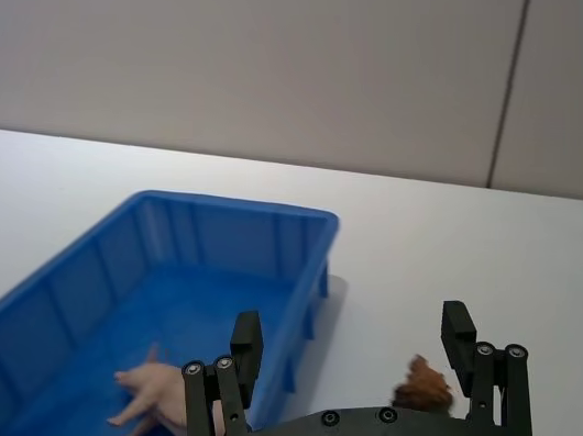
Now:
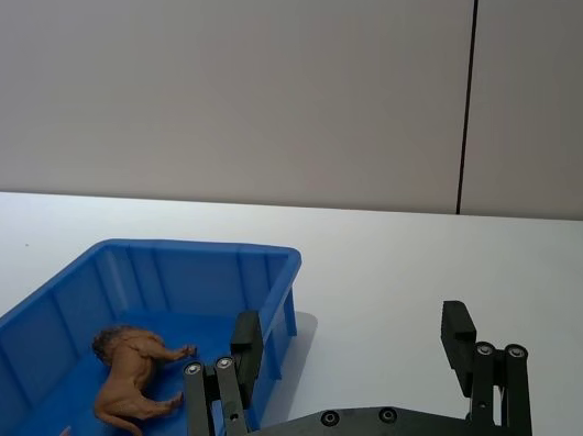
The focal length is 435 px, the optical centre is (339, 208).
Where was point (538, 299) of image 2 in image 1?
[571, 282]
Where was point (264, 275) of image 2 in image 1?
[301, 237]
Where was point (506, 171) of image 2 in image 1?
[548, 149]
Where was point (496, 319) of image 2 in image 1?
[527, 299]
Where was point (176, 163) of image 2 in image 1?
[210, 116]
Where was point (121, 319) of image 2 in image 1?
[155, 269]
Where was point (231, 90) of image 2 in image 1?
[271, 45]
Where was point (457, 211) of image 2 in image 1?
[491, 186]
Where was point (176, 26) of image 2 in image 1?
out of view
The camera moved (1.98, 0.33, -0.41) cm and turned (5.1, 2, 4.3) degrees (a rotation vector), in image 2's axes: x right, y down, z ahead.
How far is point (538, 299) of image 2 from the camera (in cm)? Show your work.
In image 1: (571, 282)
Lens distortion: small
Without the rotation = (571, 282) rotated by (-5.1, -2, -4.3) degrees = (562, 304)
Disparity in x = 562 - 538 = 24 px
Pixels from centre = 562 - 339 = 223 px
Depth = (focal length * move right - pixels from centre * move ahead) / disparity = (435 * 1.98 - 223 * (-0.41)) / 24 = (861.3 - (-91.43)) / 24 = 952.73 / 24 = 39.7 cm
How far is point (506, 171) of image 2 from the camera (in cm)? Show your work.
In image 1: (548, 149)
Lens distortion: small
Without the rotation = (548, 149) rotated by (-5.1, -2, -4.3) degrees = (524, 174)
Disparity in x = 524 - 506 = 18 px
Pixels from centre = 524 - 339 = 185 px
Depth = (focal length * move right - pixels from centre * move ahead) / disparity = (435 * 1.98 - 185 * (-0.41)) / 18 = (861.3 - (-75.85)) / 18 = 937.15 / 18 = 52.1 cm
